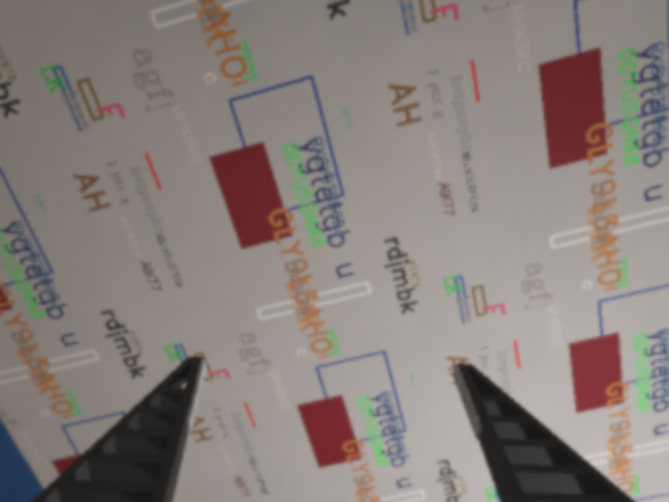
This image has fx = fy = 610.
fingertips—the surface at 144,283 distance? Tell me briefly. Answer: I'd put it at 239 millimetres.
